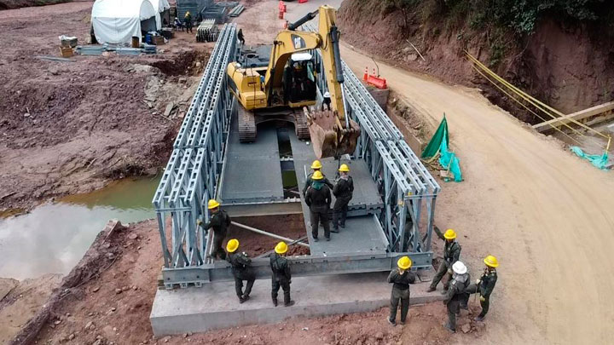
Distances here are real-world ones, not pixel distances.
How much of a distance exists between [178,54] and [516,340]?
2111 cm

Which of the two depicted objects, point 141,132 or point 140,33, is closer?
point 141,132

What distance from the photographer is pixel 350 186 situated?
9.04m

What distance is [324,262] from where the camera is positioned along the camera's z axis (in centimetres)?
848

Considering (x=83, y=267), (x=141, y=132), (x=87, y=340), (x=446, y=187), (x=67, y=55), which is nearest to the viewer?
(x=87, y=340)

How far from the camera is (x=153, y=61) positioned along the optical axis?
22.0 metres

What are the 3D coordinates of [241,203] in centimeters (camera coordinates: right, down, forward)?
(-151, 71, 1021)

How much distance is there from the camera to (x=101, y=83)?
63.9ft

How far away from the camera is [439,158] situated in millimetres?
14242

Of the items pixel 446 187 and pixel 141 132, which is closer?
pixel 446 187

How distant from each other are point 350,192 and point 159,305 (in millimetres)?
4253

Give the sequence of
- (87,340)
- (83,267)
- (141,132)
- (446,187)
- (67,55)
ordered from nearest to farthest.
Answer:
(87,340) → (83,267) → (446,187) → (141,132) → (67,55)

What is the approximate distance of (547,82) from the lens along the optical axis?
19.8m

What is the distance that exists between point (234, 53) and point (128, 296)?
12015 mm

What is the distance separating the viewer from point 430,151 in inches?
580

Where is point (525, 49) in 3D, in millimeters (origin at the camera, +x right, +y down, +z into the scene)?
(9583, -5380, 19375)

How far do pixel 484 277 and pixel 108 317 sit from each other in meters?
7.09

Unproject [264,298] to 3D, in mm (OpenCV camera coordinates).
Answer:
(-799, 2390, 8375)

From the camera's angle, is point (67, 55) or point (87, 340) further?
point (67, 55)

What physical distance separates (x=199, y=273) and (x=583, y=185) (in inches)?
430

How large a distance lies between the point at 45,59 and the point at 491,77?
21426 millimetres

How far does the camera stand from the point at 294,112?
1354cm

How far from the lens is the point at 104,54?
2288 centimetres
